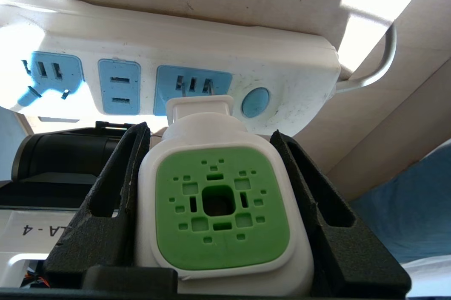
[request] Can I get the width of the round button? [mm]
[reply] 23
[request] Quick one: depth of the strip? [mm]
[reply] 153
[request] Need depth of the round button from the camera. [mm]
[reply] 181
